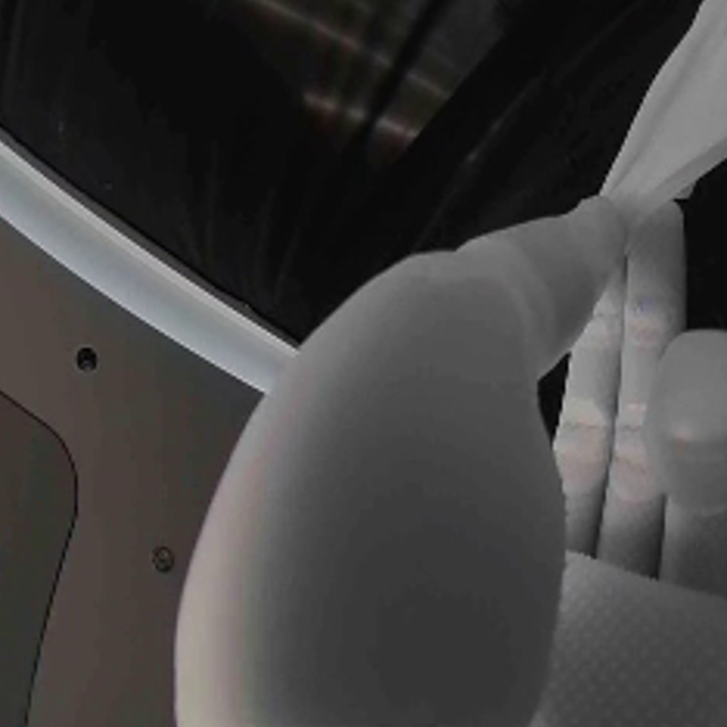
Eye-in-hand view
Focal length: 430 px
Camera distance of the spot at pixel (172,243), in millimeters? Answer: I'd estimate 1359 mm.
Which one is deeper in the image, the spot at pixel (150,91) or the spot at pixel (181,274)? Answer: I think the spot at pixel (181,274).
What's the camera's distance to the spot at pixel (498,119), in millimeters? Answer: Maybe 1042 mm.
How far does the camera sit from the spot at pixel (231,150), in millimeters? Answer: Depth: 1153 mm.
